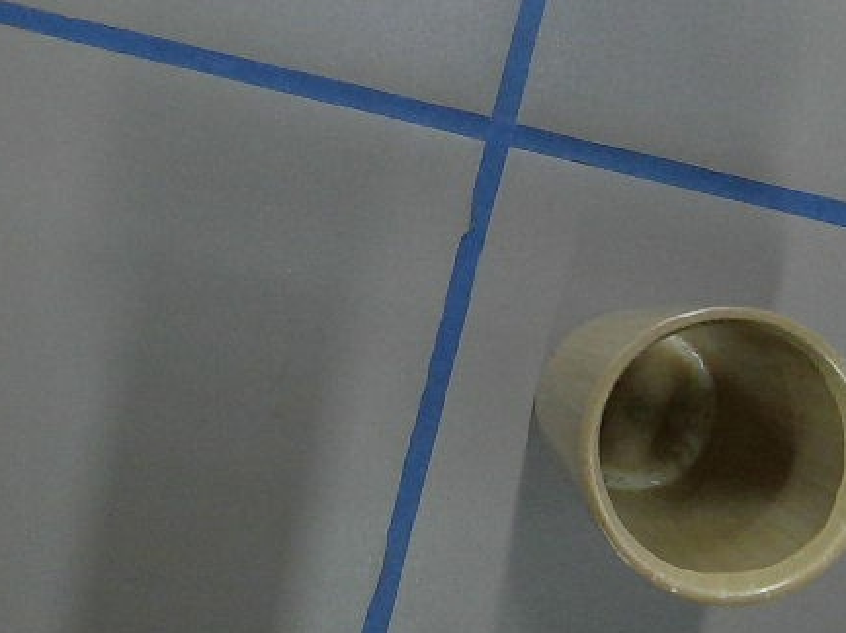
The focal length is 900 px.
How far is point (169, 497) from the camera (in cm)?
38.1
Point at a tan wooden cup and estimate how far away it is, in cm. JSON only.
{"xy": [729, 452], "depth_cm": 35.7}
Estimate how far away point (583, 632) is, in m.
0.379
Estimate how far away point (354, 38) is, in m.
0.380
